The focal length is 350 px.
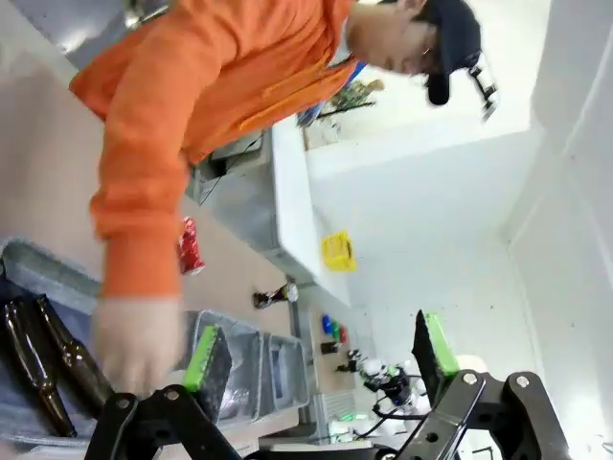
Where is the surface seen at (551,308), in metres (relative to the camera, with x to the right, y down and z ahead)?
(2.199, 0.658, 2.553)

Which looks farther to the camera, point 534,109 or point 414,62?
point 534,109

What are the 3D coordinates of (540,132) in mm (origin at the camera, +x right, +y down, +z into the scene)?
(1695, -744, 2056)

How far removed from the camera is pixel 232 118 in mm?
691

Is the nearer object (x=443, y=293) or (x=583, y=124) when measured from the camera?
(x=583, y=124)

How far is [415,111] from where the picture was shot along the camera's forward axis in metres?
2.932

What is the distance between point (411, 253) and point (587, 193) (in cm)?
219.9

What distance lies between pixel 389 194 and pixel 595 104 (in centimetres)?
168.7

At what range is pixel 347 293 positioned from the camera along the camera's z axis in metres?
3.099

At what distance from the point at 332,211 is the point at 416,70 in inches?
88.67

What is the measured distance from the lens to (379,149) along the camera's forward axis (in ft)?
7.639

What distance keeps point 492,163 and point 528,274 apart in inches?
55.08

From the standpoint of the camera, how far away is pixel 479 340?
3163mm

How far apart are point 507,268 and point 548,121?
184.6 centimetres

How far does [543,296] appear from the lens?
269.7cm

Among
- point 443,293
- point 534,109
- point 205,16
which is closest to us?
point 205,16

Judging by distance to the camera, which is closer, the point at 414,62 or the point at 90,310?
the point at 90,310

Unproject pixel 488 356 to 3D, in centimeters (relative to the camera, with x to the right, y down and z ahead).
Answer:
(185.0, 123.1, 307.0)

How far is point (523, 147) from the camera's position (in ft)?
7.201

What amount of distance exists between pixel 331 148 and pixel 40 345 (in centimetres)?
233.3

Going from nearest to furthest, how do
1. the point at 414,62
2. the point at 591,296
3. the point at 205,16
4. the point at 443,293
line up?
the point at 205,16 < the point at 414,62 < the point at 591,296 < the point at 443,293

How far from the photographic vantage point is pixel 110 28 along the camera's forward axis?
1.712 meters

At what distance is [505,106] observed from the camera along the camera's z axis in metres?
2.089
